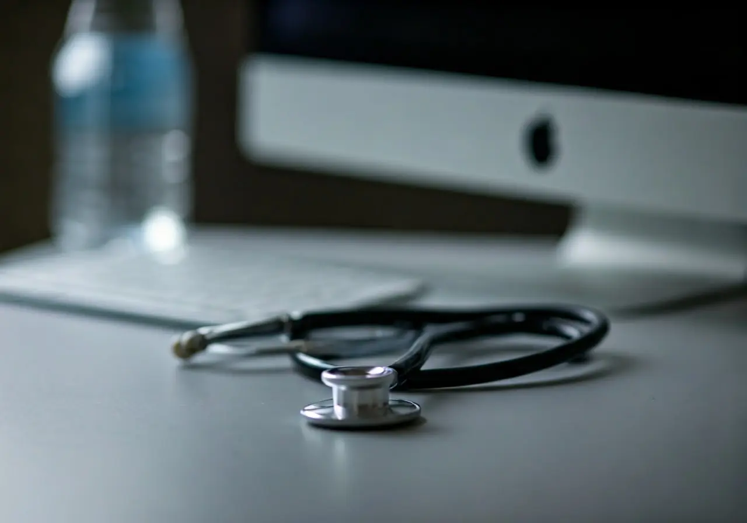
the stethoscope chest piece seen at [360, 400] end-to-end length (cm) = 4
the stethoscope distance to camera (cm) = 73
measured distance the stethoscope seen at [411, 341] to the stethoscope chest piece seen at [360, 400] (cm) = 11
